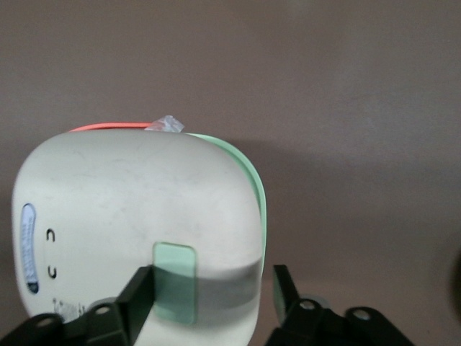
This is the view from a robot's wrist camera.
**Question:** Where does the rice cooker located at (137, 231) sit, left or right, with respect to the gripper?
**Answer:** left

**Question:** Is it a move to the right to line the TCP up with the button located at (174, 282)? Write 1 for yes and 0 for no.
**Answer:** 0

